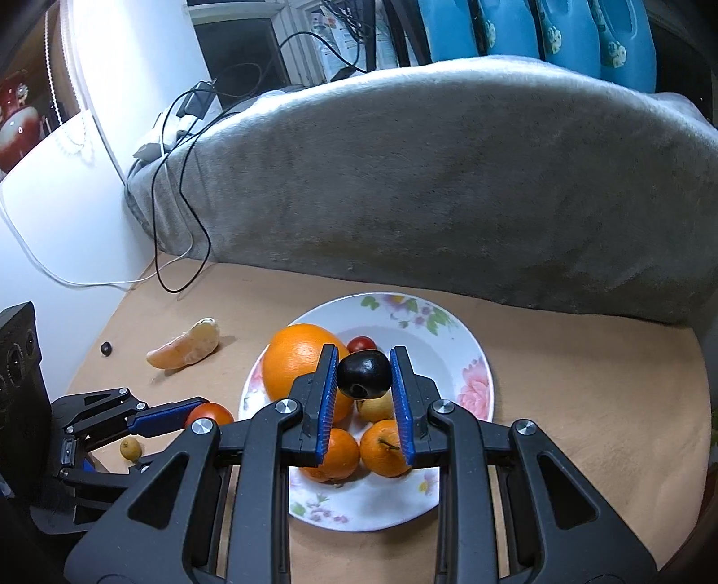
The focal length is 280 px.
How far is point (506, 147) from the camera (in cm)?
13.2
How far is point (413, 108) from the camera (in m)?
0.139
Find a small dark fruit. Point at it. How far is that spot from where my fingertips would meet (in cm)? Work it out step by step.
Where the fingertips would meet: pixel (363, 360), depth ≈ 12.9 cm
Small dark fruit: pixel (363, 373), depth ≈ 11.4 cm
Forward = object depth − fingertip depth = 11.4 − 12.9 = -1.5 cm
Right of the fingertips ≈ 0.0 cm
Down from the fingertips ≈ 0.2 cm
Total distance = √(forward² + right² + down²) = √((-1.5)² + 0.0² + 0.2²) = 1.5 cm
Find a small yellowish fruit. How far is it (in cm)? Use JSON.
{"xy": [374, 407], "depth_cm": 16.0}
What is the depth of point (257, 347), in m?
0.255
